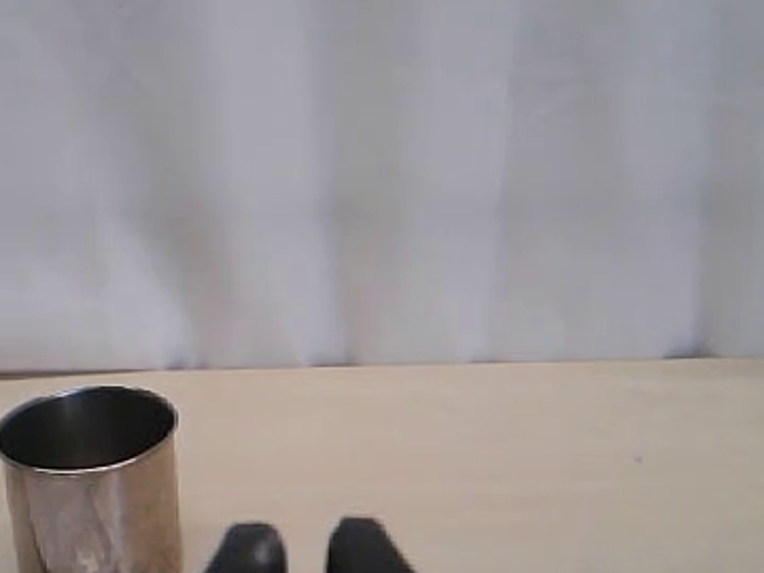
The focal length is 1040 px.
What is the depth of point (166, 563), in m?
0.503
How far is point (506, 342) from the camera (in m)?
0.738
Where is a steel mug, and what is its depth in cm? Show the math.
Position in the image: (90, 453)
Edges: (9, 502), (176, 497)
Apparent span = sqrt((176 - 9)^2 + (502 - 497)^2) = 167 px
Real span: about 7.7 cm
Depth = focal length * real span / apparent span = 1040 * 7.7 / 167 = 48.0 cm
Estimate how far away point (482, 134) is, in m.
0.670
